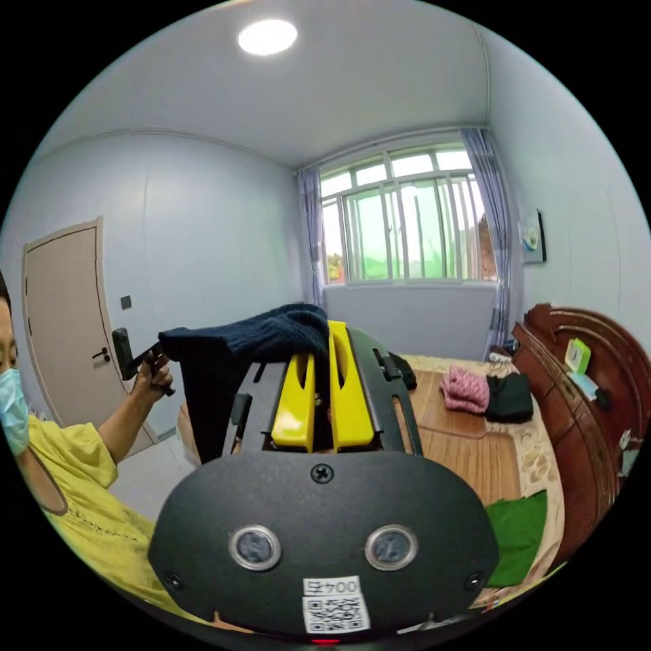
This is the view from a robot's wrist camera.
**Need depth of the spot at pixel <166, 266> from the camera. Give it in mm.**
1447 millimeters

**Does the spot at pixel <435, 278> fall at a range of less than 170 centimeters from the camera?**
No

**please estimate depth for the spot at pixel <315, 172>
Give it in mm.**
2507 millimeters

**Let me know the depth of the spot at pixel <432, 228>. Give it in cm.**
205.8 centimeters

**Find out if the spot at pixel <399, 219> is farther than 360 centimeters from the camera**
No

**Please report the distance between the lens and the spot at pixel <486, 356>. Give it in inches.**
74.5 inches

